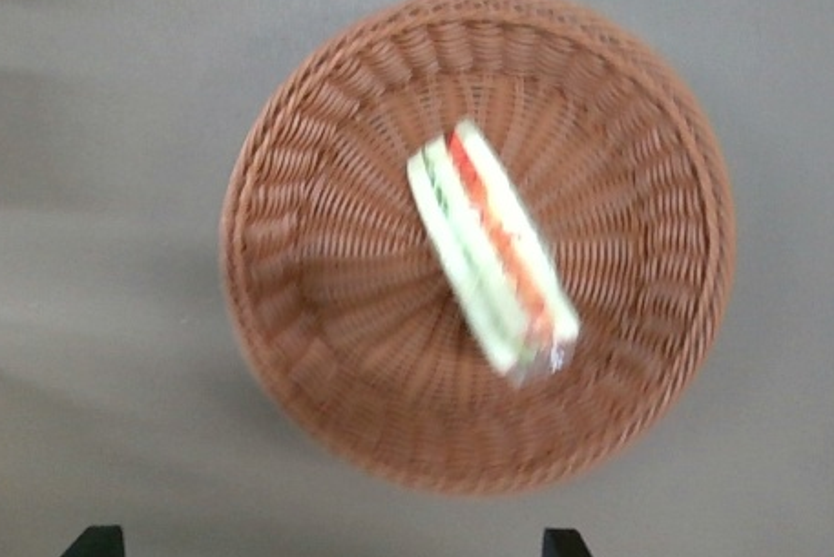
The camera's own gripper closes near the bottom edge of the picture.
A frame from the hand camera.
Going by the hand-eye camera, the hand must shift toward the sandwich up.
The forward offset of the sandwich from the gripper's fingertips along the gripper's pointing direction is 21.3 cm.
I need to move sideways to line up with the basket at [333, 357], and the move is 2.5 cm left.
For the fingertips to be even with the basket, the arm must advance 30.3 cm.
